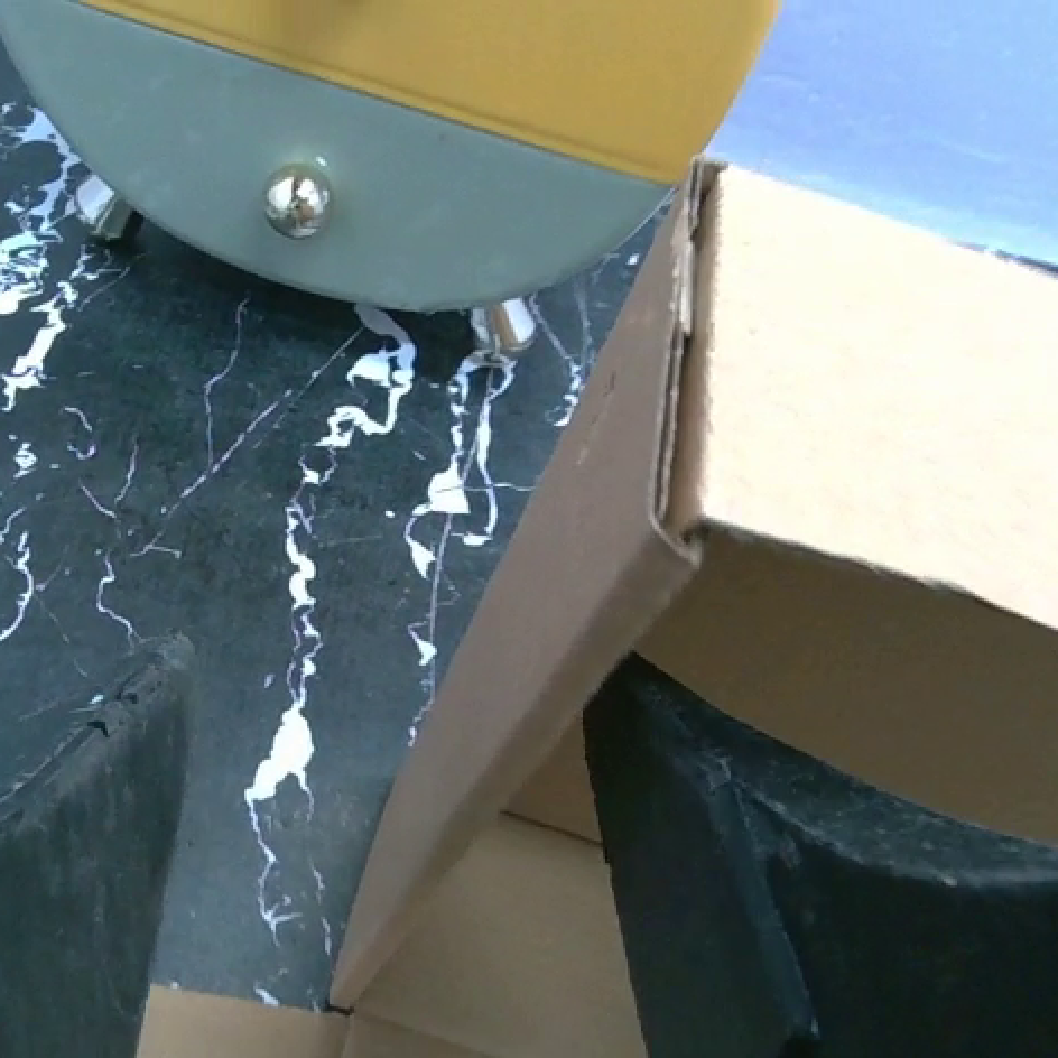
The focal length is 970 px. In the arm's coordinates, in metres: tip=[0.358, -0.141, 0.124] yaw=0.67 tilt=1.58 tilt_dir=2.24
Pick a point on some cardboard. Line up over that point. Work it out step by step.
Cardboard: pixel (956, 505)
Where the gripper would land: (291, 910)
Error right in the picture ≈ 0.048 m
Error up in the picture ≈ -0.015 m, after correcting for the viewing angle (in raw pixels, the point is above the landing spot)
Picture right, in the arm's axes = (cos(yaw), sin(yaw)) = (cos(0.67), sin(0.67)) = (0.784, 0.621)
Picture up, in the arm's axes = (-sin(yaw), cos(yaw)) = (-0.621, 0.784)
Move = error right × picture right + error up × picture up = 0.048 × (0.784, 0.621) + (-0.015) × (-0.621, 0.784) = (0.047, 0.018) m
New position = tip + move = (0.358, -0.141) + (0.047, 0.018) = (0.405, -0.123) m
Distance to move = √(0.047² + 0.018²) = 0.050 m
Already lined up (within 0.02 m)? 0.050 ≥ 0.02, so no
